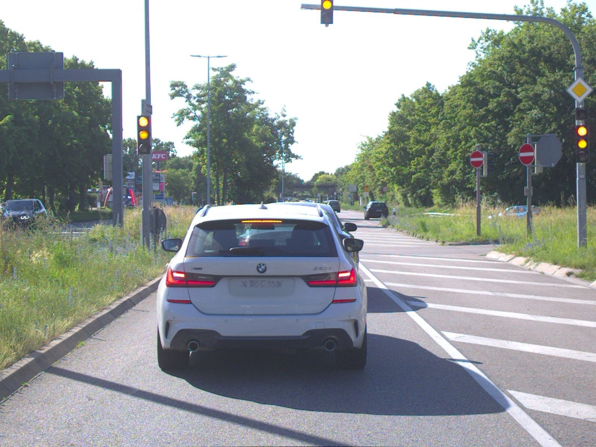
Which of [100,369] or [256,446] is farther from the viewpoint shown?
[100,369]

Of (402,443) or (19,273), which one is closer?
(402,443)

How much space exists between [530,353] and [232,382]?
3506 millimetres

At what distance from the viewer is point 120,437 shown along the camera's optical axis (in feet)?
27.2

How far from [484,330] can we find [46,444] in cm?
778

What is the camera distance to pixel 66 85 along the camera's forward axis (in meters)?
43.7

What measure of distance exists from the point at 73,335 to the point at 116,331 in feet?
4.20

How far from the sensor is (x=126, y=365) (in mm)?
11678

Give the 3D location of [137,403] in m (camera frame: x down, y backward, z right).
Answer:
(1.36, -9.68, -1.22)

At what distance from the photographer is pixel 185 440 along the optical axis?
8.15 m

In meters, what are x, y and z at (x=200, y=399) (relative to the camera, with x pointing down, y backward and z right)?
(1.35, -9.85, -0.75)

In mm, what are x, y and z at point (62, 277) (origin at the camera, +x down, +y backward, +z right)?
(741, -17589, -3247)

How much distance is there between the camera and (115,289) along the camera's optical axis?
17.3 m

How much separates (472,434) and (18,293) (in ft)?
25.5

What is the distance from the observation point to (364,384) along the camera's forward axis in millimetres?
10541

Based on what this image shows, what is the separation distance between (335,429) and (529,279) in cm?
1671

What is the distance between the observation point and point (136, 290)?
18860 millimetres

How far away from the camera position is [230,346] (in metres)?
10.4

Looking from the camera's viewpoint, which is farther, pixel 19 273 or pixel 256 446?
pixel 19 273

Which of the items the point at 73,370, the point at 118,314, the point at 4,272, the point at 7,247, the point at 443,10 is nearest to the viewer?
the point at 73,370

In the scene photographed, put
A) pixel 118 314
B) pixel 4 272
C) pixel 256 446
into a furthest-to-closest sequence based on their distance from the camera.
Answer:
pixel 4 272, pixel 118 314, pixel 256 446

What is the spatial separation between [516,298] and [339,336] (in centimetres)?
1011

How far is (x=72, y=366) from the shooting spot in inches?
455
